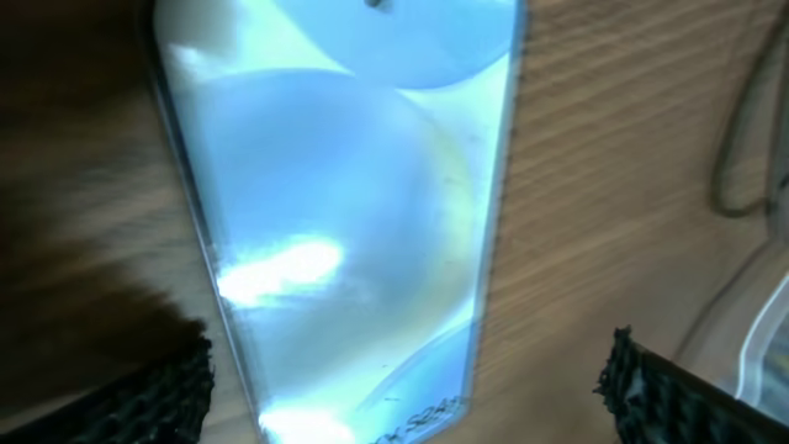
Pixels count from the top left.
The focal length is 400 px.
(1) In the approach direction, what's the distance between the fingertips and the phone? Answer in inches. Digits only.
Solution: 0.6
(2) Point the gripper at the phone: going by the camera picture, up or down?
Solution: up
(3) Is it a move to the right to line the TCP up with the phone?
Solution: no
